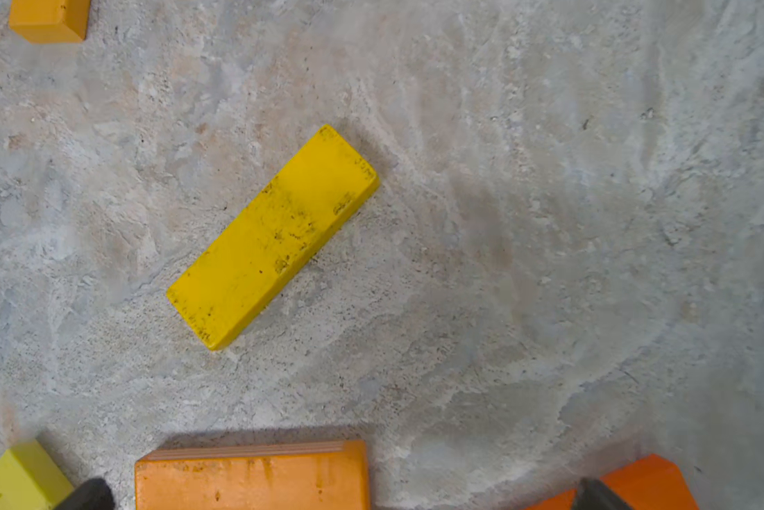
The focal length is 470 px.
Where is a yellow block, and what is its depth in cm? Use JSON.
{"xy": [325, 182], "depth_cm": 18.1}
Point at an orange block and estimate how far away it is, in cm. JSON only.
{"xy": [269, 492], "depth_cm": 17.2}
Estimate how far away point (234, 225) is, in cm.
18.6
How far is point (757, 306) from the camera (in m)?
0.17
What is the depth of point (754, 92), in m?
0.18
